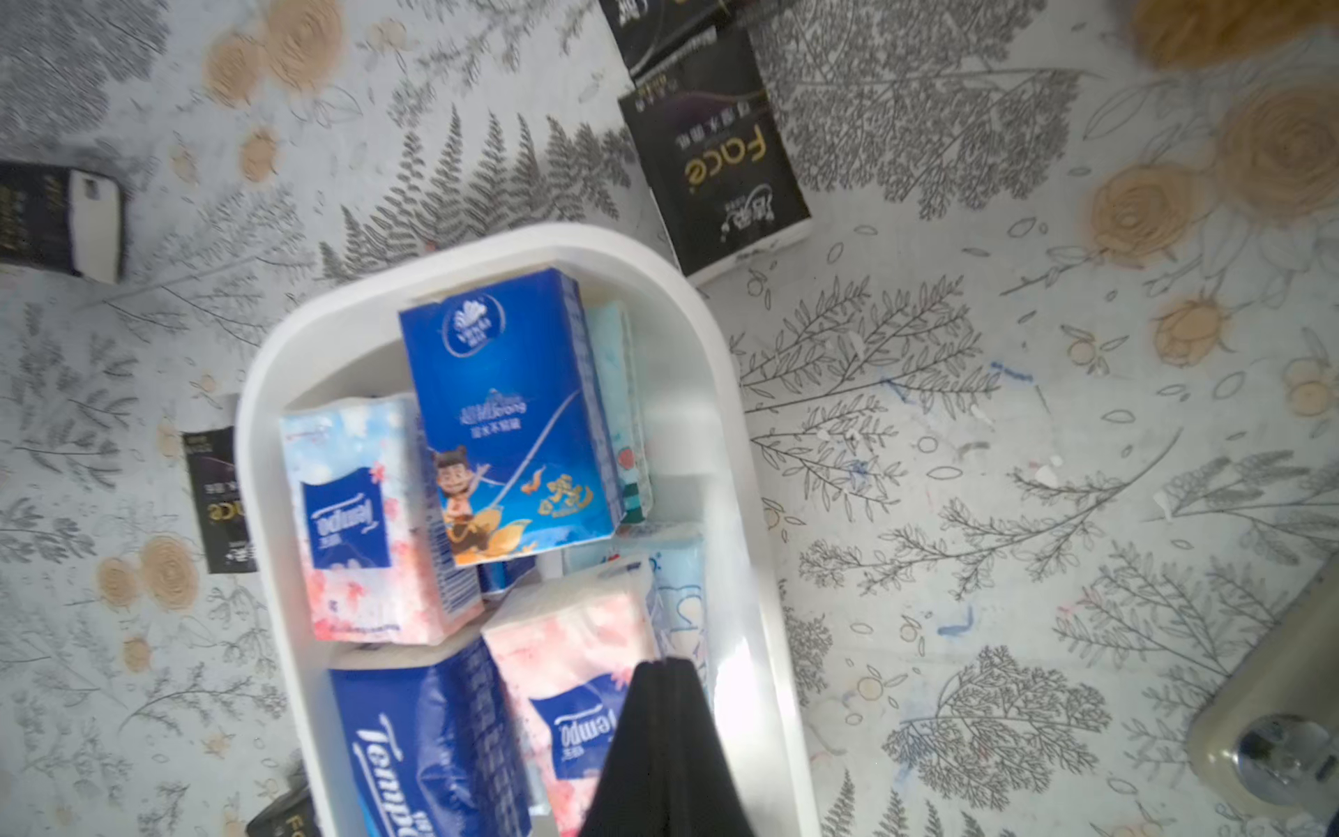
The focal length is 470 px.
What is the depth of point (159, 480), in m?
0.247
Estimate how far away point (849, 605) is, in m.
0.180
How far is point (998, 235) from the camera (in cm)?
15.9
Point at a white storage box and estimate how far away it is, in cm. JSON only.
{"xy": [332, 353], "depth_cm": 14.9}
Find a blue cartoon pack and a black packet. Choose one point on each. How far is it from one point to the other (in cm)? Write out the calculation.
Blue cartoon pack: at (495, 344), depth ≈ 13.2 cm
Black packet: at (699, 117), depth ≈ 15.3 cm
Offset in the image plane ≈ 9.3 cm
Depth offset = 15.3 - 13.2 = 2.1 cm
Straight-line distance = sqrt(offset in the image plane^2 + depth offset^2) = sqrt(9.3^2 + 2.1^2) = 9.5 cm
